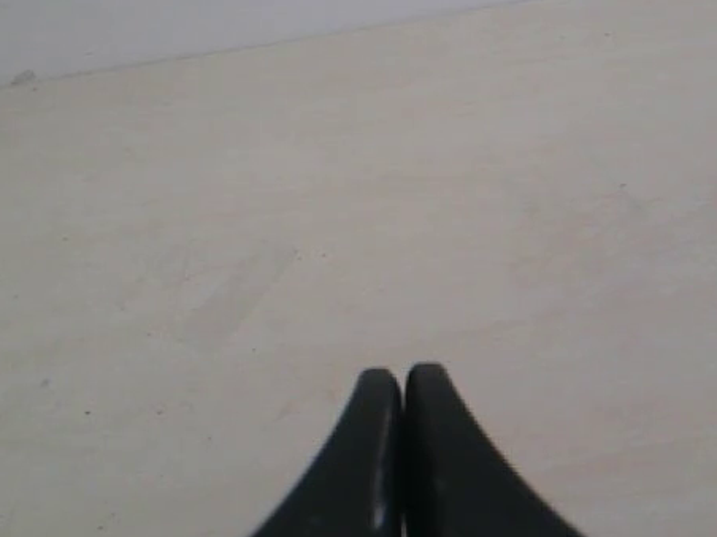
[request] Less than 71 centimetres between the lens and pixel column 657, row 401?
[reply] Yes.
